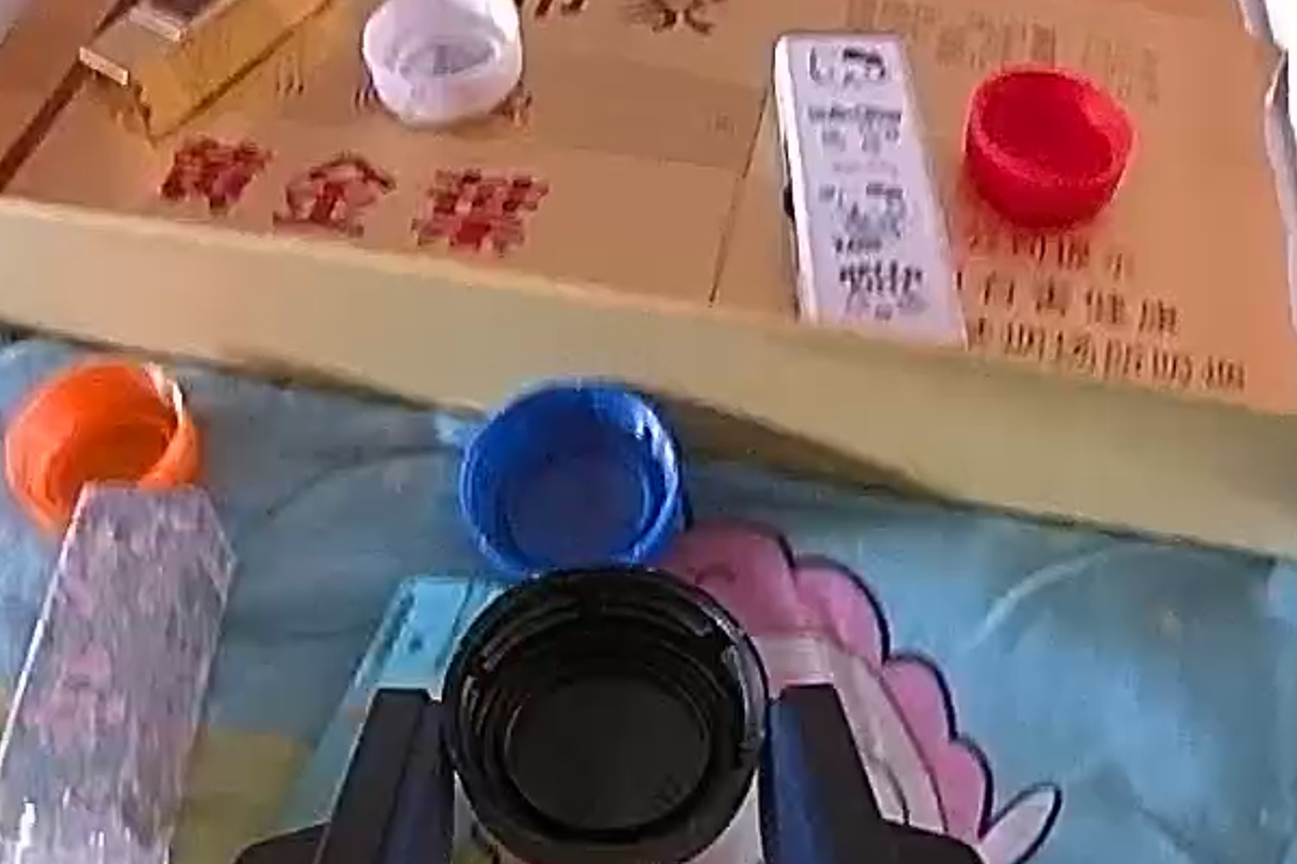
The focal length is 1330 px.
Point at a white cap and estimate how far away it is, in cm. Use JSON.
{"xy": [440, 50], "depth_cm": 26.0}
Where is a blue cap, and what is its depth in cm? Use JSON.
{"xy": [572, 475], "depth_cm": 19.3}
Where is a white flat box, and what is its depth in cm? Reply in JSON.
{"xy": [858, 189], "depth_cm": 21.8}
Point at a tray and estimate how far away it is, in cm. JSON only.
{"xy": [585, 343], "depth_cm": 18.5}
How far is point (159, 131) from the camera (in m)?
0.254
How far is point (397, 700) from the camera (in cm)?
11.6
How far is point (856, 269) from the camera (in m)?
0.208
